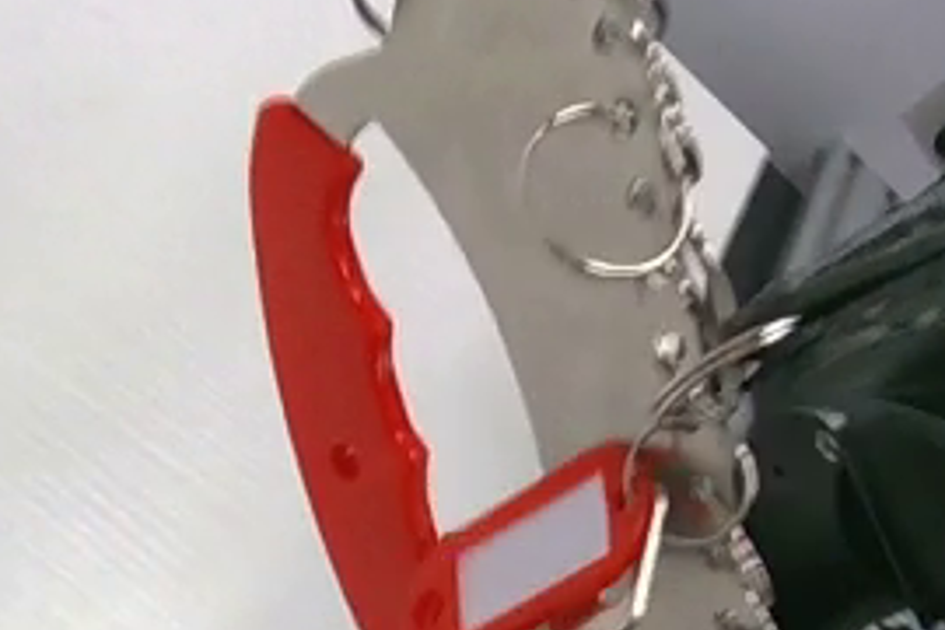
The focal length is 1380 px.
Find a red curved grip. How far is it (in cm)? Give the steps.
Location: (358, 449)
Opposite edges: (294, 452), (406, 423)
Size in pixels = sqrt((406 - 294)^2 + (452 - 423)^2) = 116 px
Physical size: about 1.8 cm
Distance from the camera = focal length * physical size / size in pixels = 1380 * 1.8 / 116 = 21.4 cm
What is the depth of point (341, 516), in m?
0.201
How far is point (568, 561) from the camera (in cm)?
18.1
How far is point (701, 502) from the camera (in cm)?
18.0
